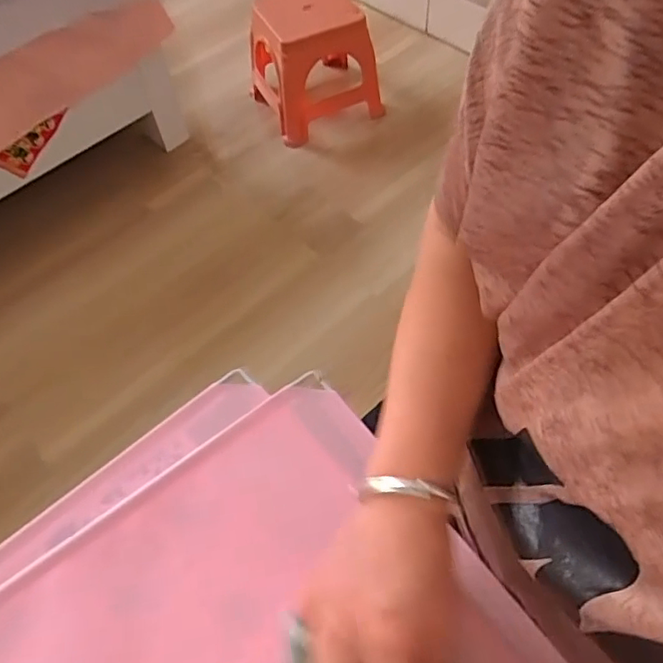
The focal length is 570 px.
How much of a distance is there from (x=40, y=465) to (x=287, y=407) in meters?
0.835

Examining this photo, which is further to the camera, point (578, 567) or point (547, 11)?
point (578, 567)

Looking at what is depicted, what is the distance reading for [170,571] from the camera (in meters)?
0.384

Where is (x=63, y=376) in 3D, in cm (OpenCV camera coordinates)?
(-55.1, 9.1, 119.8)

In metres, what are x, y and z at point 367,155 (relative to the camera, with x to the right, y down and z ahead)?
(0.100, -0.475, 1.528)

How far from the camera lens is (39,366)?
1.196m

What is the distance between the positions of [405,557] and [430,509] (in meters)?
0.030

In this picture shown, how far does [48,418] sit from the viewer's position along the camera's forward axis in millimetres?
1139

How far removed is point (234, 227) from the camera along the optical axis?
1.374 m

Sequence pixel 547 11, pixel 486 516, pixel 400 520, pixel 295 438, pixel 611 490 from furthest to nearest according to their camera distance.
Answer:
pixel 295 438 → pixel 486 516 → pixel 400 520 → pixel 611 490 → pixel 547 11

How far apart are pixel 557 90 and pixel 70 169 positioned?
4.722 feet

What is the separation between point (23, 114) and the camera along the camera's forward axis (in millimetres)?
1231

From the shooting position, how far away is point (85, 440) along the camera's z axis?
3.481 ft

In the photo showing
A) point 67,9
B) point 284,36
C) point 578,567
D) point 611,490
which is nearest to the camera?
point 611,490

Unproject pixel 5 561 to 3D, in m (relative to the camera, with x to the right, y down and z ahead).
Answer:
(-0.215, 0.151, 0.390)

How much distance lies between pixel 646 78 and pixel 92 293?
1.266m

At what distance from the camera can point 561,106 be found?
0.591ft

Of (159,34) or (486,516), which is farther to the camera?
(159,34)

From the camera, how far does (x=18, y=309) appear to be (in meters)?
1.250

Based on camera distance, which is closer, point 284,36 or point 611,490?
point 611,490

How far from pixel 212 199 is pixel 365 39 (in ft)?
1.848

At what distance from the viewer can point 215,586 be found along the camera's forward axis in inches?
14.83

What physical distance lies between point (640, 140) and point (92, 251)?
133.0cm
